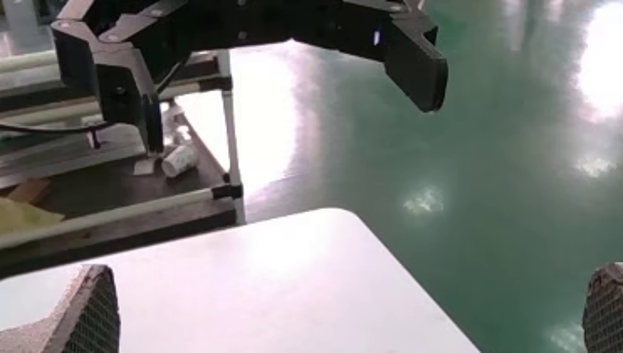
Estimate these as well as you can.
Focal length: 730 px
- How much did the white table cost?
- Can't tell from the photo.
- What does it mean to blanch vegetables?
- Boil briefly, then chill in ice water.
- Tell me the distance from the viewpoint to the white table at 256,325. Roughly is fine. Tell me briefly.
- Roughly 1.0 m from the viewpoint.
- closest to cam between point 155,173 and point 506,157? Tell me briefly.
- Point 155,173 is closer.
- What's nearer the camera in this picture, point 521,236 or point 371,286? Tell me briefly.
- The nearer one is point 371,286.
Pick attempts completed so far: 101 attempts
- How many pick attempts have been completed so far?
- So far, 101 attempts have been completed.
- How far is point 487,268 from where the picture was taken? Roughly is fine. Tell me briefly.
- I'd estimate 2.5 m.
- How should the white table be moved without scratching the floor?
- Lift it, don't drag it.
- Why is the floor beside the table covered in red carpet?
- The floor isn't red carpet; it is a shiny green hard surface.
